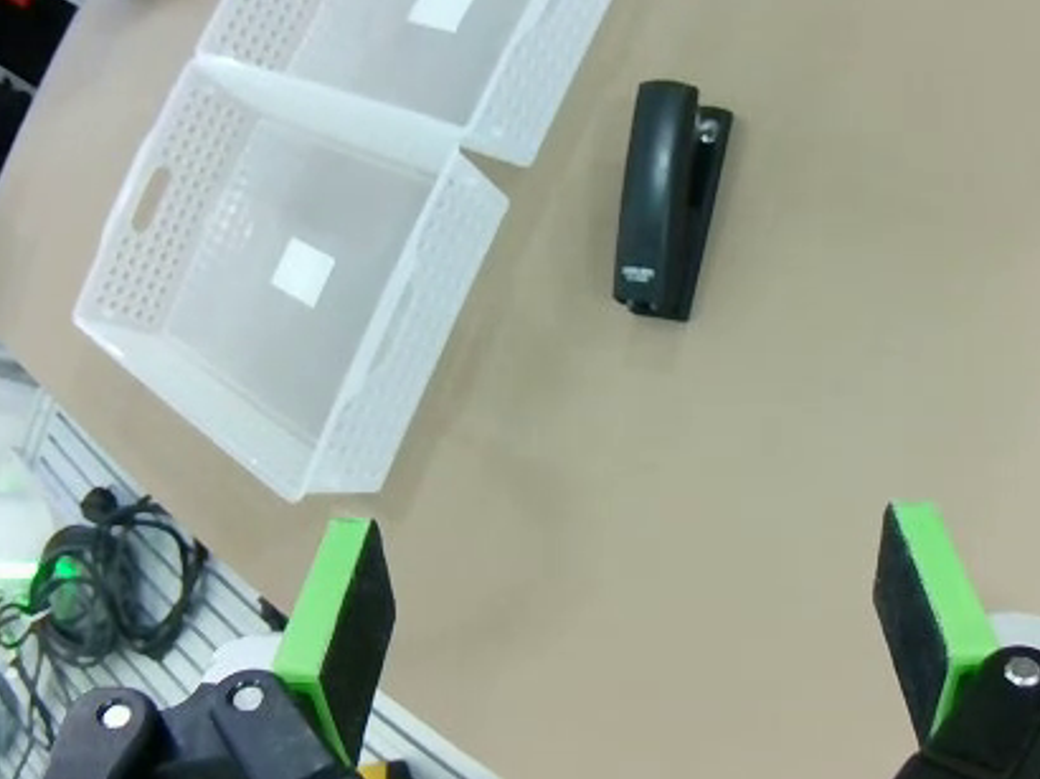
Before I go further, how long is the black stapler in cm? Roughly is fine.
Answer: Roughly 12 centimetres.
